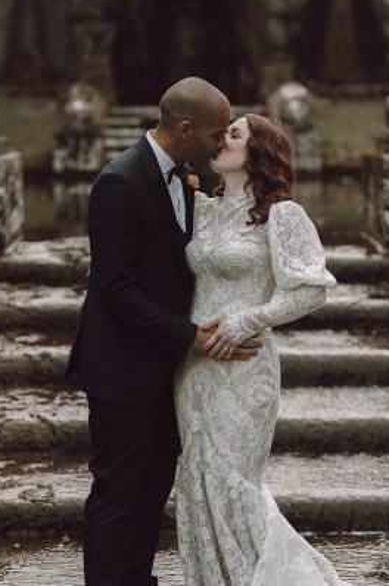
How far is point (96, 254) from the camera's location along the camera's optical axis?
4.77 m

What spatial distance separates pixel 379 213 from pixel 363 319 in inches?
50.4

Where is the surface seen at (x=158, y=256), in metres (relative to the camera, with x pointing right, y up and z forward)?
(-0.13, 0.13, 4.85)

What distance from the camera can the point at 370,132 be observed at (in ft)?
60.1

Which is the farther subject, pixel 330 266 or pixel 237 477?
pixel 330 266

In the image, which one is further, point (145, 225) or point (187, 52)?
point (187, 52)

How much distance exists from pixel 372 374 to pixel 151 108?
1301 cm

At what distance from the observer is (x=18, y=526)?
582 centimetres

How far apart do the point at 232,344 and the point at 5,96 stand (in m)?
17.5

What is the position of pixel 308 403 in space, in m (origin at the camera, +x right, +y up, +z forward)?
(0.58, -0.56, 6.95)

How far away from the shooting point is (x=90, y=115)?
16756 mm

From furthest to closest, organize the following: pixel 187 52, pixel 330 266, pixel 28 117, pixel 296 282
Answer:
pixel 187 52, pixel 28 117, pixel 330 266, pixel 296 282

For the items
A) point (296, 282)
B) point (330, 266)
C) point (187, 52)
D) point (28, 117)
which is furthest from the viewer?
point (187, 52)

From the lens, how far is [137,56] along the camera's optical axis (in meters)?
23.7

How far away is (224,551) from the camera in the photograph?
474cm

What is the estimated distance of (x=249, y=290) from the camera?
4.87m

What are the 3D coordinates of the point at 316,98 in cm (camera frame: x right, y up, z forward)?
(197, 316, 2221)

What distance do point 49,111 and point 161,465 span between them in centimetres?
1589

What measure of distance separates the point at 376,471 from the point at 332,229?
4515 millimetres

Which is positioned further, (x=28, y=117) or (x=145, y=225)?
(x=28, y=117)

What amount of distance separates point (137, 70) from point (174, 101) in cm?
1937

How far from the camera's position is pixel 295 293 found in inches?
187

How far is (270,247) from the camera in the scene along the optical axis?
480 cm
